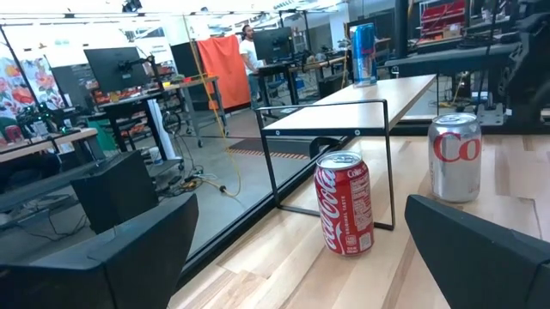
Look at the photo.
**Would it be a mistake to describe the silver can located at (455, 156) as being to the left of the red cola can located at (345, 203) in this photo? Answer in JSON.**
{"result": "yes"}

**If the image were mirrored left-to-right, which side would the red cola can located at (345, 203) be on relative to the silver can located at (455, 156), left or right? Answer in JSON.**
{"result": "right"}

